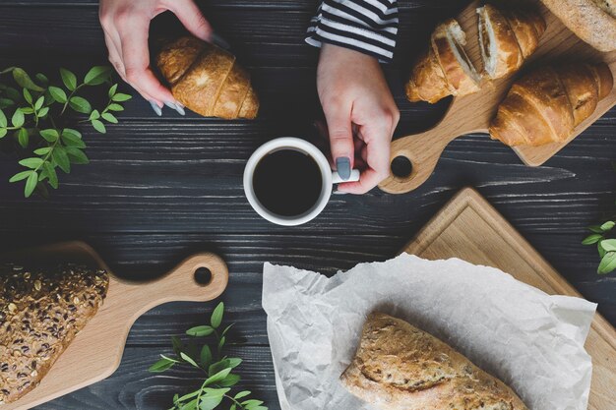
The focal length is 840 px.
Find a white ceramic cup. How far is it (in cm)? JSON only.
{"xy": [315, 156], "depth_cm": 76.3}
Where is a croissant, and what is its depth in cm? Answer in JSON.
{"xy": [550, 103], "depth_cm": 76.9}
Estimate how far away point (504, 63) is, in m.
0.773
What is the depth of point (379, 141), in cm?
76.5
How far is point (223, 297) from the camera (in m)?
0.846
